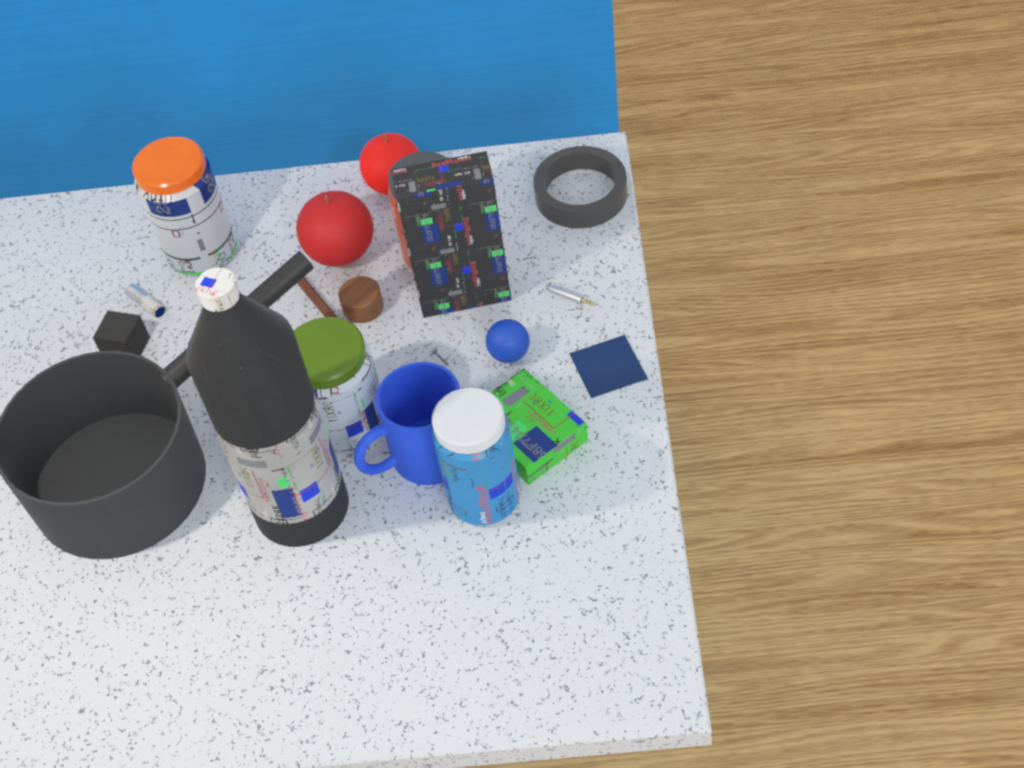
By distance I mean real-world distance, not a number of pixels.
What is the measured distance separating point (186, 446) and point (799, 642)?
1.08 metres

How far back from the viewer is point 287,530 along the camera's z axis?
130.1 centimetres

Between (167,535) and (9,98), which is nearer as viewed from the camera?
(167,535)

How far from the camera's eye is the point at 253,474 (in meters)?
1.23

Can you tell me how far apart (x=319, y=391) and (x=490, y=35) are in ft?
2.37

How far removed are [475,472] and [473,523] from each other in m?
0.08

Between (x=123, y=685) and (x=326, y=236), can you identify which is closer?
(x=123, y=685)

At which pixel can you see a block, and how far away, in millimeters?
(121, 333), 1452 millimeters

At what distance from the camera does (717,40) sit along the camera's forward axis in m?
2.89

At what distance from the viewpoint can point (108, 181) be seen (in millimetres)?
2022

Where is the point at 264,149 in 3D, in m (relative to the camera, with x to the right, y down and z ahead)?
(-0.335, -0.318, 1.990)

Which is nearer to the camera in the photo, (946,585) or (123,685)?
(123,685)

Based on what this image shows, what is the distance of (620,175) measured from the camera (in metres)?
1.53

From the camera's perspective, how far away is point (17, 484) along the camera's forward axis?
1336 millimetres

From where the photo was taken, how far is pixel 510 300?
4.839ft

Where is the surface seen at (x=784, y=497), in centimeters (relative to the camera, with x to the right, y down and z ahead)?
(41.5, 17.3, 223.6)

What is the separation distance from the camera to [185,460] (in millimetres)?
1322

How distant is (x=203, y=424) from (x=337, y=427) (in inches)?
6.14
